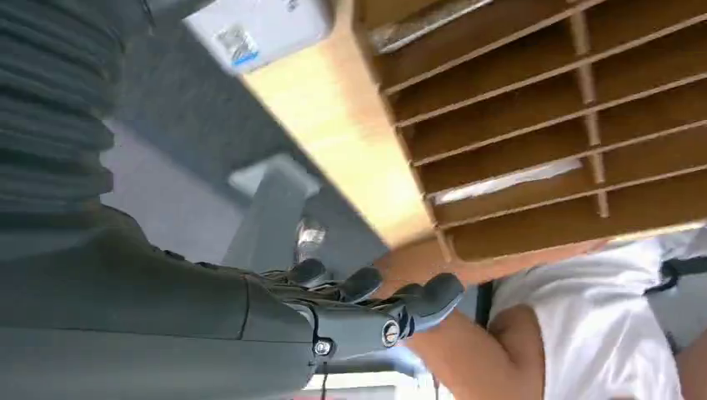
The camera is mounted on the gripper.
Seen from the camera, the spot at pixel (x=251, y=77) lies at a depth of 0.30 m.
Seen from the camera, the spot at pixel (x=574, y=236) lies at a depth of 0.23 m.
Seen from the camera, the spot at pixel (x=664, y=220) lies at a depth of 0.21 m.
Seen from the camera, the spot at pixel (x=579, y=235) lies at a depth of 0.23 m.
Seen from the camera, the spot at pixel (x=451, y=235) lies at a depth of 0.27 m.
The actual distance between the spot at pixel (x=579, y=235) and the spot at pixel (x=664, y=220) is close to 0.04 m.
